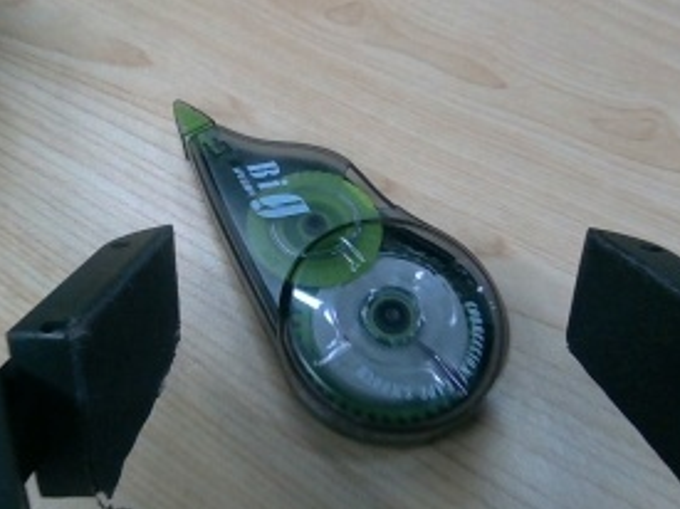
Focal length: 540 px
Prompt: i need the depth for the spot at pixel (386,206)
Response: about 127 mm

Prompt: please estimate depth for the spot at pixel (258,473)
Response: about 108 mm

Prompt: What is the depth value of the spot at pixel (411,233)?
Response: about 122 mm

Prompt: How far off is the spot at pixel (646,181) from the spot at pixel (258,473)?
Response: about 135 mm

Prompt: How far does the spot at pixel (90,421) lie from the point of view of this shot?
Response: about 65 mm

